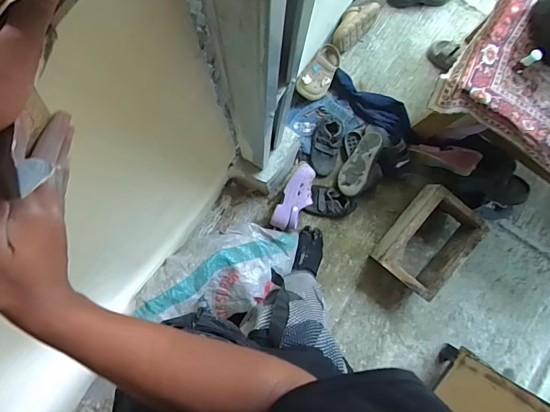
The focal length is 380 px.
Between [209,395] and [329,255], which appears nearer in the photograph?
[209,395]

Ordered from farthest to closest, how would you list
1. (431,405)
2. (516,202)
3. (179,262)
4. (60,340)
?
(516,202)
(179,262)
(60,340)
(431,405)

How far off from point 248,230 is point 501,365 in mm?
1005

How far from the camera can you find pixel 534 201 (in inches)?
55.75

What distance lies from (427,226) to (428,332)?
0.379 metres

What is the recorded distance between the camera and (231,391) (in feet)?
0.981

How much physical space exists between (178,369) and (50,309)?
104 mm

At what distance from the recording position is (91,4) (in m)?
0.268

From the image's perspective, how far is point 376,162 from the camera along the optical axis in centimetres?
127.4

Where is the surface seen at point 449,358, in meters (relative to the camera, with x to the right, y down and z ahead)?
(0.576, 0.503, 1.262)

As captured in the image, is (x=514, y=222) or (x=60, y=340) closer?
(x=60, y=340)

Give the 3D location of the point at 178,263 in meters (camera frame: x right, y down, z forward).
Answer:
(-0.278, 0.165, 1.102)

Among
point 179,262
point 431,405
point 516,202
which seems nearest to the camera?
point 431,405

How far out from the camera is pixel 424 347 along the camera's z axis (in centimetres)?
130.6

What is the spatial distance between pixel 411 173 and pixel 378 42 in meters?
0.512

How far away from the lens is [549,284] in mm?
1394

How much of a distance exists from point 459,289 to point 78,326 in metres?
1.313

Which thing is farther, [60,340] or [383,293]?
[383,293]

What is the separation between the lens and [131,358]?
0.284m

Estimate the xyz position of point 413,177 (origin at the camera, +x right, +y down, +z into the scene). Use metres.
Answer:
(0.479, -0.100, 1.325)

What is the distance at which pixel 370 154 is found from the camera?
125.8 centimetres

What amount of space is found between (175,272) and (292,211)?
41.2 centimetres

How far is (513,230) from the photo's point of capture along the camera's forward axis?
54.99 inches
